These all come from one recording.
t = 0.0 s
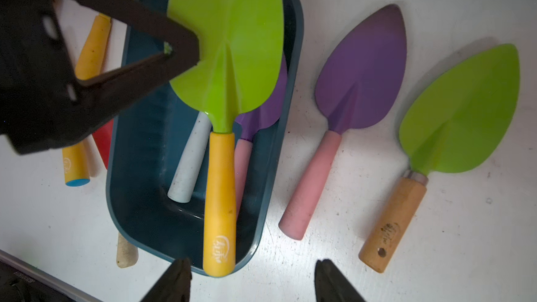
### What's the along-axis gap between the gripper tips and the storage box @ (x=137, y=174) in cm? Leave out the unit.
13.8

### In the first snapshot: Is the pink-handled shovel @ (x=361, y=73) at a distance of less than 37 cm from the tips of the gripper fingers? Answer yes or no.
yes

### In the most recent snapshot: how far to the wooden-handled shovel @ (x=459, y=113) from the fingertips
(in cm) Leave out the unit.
21.7

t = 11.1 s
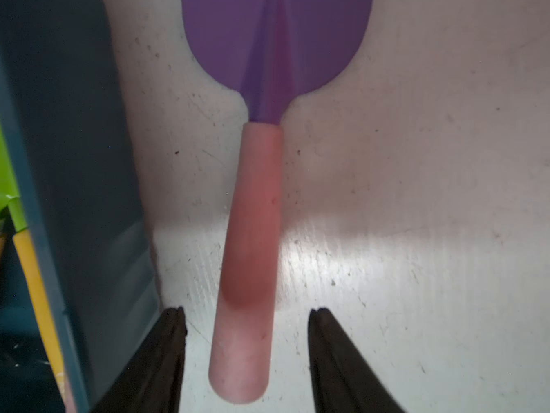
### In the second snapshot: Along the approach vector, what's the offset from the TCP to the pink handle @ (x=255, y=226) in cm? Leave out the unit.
2.3

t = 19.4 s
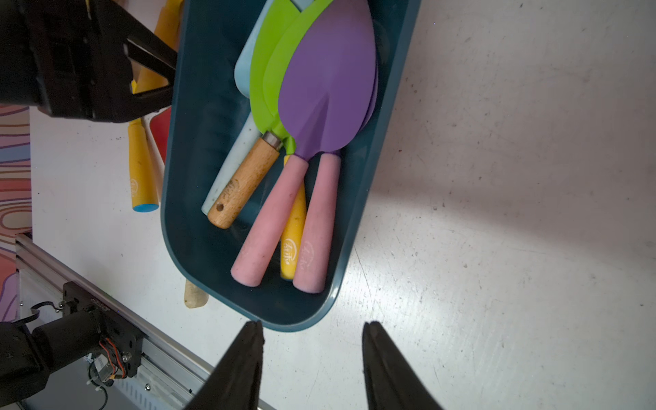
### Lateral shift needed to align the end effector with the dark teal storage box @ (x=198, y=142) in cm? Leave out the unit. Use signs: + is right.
-10.8

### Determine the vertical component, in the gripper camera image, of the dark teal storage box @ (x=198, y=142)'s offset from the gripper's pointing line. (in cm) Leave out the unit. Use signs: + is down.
-4.2

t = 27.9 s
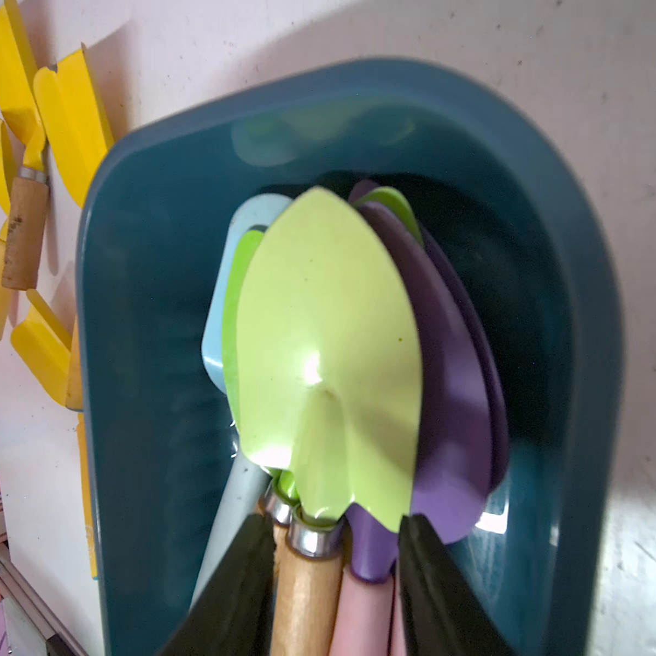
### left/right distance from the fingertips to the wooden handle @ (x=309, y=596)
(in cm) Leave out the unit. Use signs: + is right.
-1.2

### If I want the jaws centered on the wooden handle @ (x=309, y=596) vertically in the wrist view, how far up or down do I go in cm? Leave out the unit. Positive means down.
+3.6

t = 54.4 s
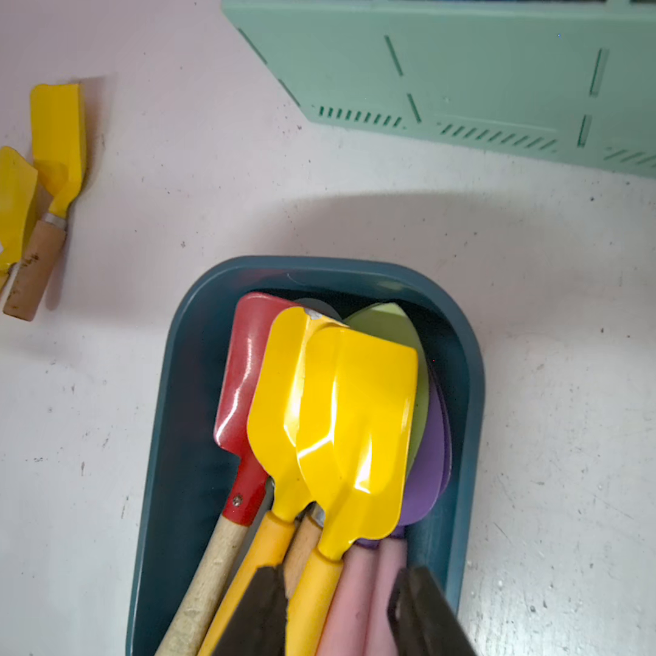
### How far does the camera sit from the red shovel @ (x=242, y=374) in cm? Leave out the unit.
23.0

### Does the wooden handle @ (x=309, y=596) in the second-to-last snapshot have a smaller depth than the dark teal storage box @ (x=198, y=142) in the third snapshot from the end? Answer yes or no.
yes

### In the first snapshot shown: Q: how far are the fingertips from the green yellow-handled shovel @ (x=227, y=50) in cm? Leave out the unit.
12.3

